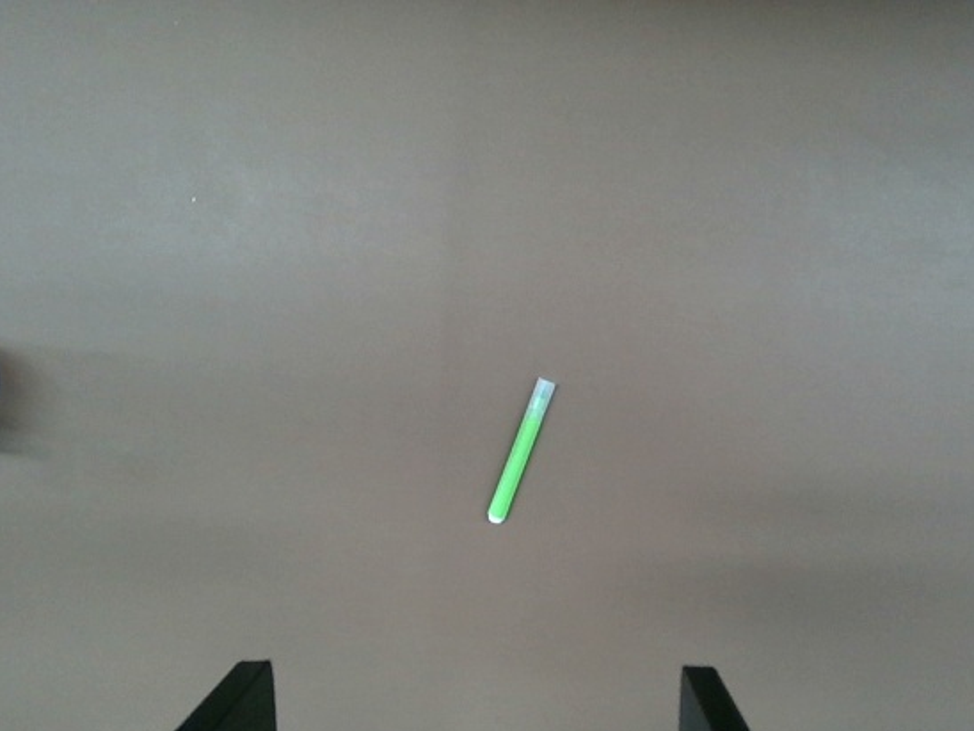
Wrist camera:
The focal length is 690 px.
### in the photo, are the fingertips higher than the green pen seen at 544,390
no

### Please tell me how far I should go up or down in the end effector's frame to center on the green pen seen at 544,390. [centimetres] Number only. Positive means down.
-4.4

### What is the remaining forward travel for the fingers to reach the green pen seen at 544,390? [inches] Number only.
16.9

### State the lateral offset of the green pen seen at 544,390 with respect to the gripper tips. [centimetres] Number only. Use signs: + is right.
2.7

